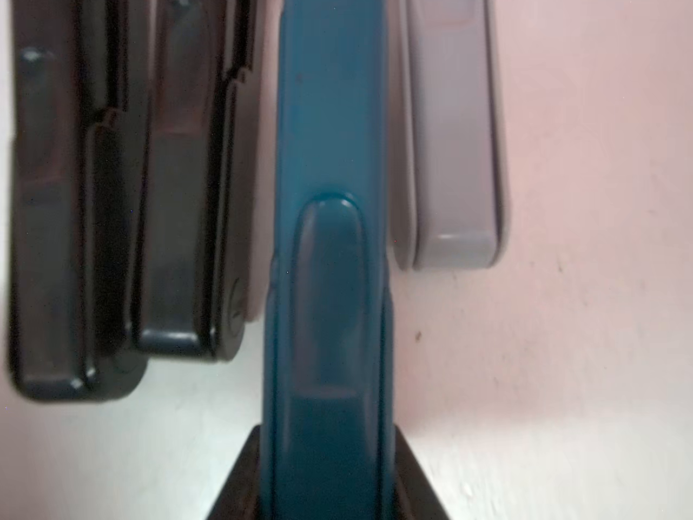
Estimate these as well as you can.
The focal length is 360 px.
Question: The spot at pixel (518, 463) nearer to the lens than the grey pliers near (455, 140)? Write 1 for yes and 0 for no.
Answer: 0

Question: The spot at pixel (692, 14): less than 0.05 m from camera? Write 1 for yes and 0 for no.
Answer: 0

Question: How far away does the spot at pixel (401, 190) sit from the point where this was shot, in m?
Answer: 0.099

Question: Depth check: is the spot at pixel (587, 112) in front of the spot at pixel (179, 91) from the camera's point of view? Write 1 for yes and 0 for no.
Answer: 0

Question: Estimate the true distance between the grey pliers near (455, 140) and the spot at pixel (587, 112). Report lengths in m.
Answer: 0.063

